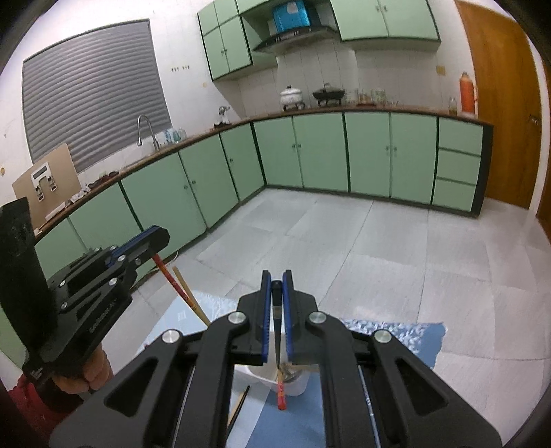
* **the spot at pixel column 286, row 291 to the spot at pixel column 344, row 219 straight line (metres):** 1.52
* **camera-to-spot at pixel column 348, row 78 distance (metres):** 1.59
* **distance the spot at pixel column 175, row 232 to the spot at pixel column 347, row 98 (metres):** 1.71
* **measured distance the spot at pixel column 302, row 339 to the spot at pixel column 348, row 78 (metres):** 2.21
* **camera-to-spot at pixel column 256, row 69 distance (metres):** 1.88
